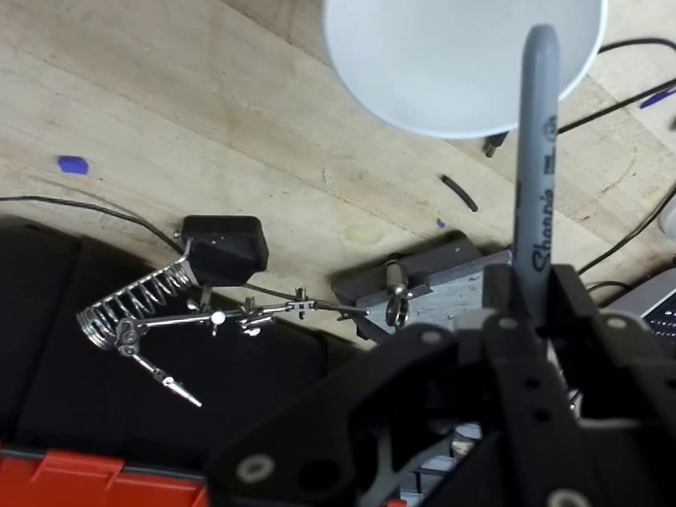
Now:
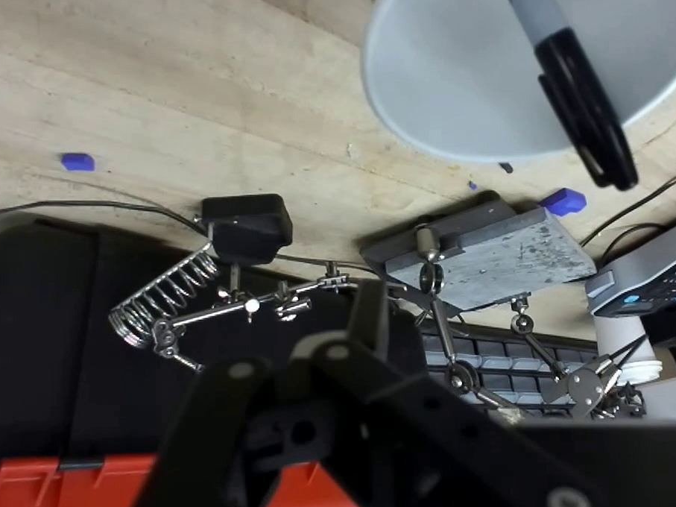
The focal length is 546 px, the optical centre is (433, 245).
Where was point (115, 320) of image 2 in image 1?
[82, 319]
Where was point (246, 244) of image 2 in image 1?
[221, 264]
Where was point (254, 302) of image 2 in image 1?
[220, 315]
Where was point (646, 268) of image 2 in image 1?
hidden
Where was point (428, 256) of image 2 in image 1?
[396, 290]
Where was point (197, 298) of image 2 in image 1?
[166, 306]
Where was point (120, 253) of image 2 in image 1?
[99, 261]
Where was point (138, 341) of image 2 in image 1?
[102, 341]
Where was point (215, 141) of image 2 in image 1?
[201, 155]
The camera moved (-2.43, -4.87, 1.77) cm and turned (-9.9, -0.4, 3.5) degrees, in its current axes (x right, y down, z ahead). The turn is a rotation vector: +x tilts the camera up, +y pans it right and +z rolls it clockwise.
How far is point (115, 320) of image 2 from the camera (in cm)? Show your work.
Same point in image 1: (82, 319)
Lens distortion: small
Without the rotation = (82, 319) rotated by (9.9, 0.4, -3.5) degrees = (94, 245)
Shift in y = 245 - 320 = -75 px
Pixels from centre = 245 - 245 = 0 px
Depth = (focal length * move down - pixels from centre * move ahead) / shift = (546 * (-4.87) - 0 * 1.77) / (-75) = (-2659.02 - 0) / (-75) = -2659.02 / (-75) = 35.5 cm
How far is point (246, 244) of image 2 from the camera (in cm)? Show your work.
Same point in image 1: (221, 264)
Lens distortion: small
Without the rotation = (221, 264) rotated by (9.9, 0.4, -3.5) degrees = (223, 182)
Shift in y = 182 - 244 = -62 px
Pixels from centre = 182 - 245 = -63 px
Depth = (focal length * move down - pixels from centre * move ahead) / shift = (546 * (-4.87) - (-63) * 1.77) / (-62) = (-2659.02 - (-111.51)) / (-62) = -2547.51 / (-62) = 41.1 cm
